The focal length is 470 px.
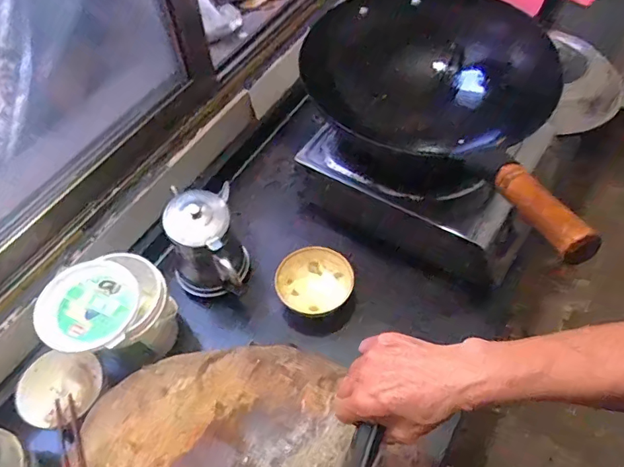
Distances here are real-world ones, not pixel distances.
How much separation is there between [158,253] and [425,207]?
40.0 cm

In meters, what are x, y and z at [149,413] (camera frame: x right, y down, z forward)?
(-0.194, 0.218, 0.544)

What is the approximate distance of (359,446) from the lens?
0.499m

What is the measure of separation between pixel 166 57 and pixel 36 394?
55.0 centimetres

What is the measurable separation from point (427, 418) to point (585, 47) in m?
0.902

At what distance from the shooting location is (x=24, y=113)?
0.773m

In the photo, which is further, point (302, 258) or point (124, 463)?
point (302, 258)

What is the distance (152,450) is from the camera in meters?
0.523

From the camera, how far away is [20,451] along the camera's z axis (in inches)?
21.15

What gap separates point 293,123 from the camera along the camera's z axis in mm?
901

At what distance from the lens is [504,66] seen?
2.529 feet

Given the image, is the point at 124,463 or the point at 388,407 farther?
the point at 124,463

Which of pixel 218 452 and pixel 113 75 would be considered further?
pixel 113 75

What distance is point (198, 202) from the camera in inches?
26.13

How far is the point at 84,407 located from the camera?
573mm

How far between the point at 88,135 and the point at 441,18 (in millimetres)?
599

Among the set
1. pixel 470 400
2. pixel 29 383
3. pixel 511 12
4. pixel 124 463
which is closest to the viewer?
pixel 470 400

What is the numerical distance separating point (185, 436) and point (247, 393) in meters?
0.087

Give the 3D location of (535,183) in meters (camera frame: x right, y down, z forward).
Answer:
(0.232, -0.048, 0.498)

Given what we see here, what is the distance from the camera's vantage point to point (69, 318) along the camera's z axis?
1.883 feet

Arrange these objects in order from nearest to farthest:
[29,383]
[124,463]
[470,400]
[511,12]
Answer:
[470,400] → [124,463] → [29,383] → [511,12]

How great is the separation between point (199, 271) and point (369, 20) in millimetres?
480

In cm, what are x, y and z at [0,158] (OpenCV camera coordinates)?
(-49.1, -11.2, 76.4)
